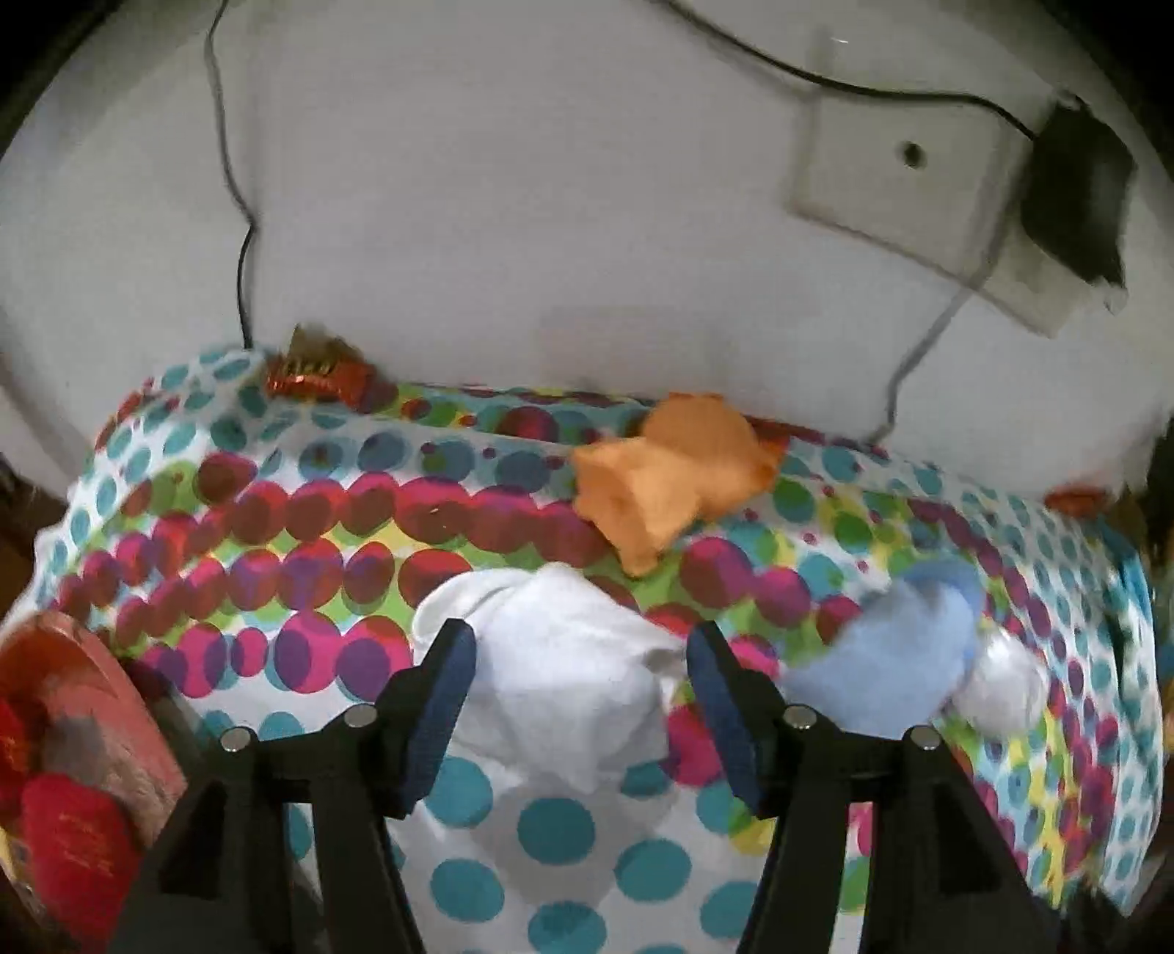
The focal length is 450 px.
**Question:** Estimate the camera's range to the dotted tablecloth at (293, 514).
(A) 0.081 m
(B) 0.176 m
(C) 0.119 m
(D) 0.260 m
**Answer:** (B) 0.176 m

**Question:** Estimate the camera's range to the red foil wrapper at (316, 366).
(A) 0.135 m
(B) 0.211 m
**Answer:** (B) 0.211 m

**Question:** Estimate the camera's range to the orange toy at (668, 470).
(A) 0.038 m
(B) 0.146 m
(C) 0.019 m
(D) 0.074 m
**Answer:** (B) 0.146 m

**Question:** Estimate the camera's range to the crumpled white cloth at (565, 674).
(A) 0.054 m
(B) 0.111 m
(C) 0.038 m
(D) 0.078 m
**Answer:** (B) 0.111 m

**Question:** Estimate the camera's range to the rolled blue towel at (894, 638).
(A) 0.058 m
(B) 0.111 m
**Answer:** (B) 0.111 m

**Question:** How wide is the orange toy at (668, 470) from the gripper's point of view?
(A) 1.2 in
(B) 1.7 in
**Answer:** (B) 1.7 in

